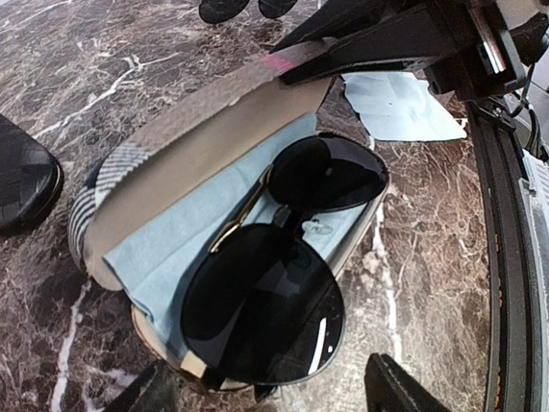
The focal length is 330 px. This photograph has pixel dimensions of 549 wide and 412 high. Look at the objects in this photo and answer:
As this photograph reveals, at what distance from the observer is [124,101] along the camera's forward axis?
0.23 metres

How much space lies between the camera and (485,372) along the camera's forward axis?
15.9cm

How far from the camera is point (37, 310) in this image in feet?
0.44

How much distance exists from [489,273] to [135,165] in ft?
0.79

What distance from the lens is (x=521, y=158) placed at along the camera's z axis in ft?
1.01

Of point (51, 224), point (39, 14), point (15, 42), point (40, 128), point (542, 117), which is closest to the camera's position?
point (51, 224)

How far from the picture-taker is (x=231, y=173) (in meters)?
0.14

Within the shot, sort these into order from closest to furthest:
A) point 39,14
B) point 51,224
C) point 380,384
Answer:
point 380,384, point 51,224, point 39,14

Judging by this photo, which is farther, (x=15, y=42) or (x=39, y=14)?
(x=39, y=14)

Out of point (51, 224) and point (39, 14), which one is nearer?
point (51, 224)

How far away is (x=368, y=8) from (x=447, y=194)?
176 mm

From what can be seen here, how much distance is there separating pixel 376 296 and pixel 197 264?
0.11 meters

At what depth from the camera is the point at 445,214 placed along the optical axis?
9.00 inches

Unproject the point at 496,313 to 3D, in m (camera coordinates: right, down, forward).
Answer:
(0.154, 0.075, 0.185)

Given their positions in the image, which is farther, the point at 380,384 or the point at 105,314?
the point at 105,314

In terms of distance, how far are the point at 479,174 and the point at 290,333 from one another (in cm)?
26.3

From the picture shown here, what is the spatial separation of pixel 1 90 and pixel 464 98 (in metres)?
0.36

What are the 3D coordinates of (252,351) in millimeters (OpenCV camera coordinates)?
(-7, 44, 94)

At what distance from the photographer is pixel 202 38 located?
31.4 cm

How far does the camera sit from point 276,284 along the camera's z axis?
0.11 m

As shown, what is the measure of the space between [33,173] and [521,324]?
0.33 m

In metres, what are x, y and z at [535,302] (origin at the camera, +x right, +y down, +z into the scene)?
(0.204, 0.076, 0.195)

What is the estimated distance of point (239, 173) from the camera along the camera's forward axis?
0.466ft
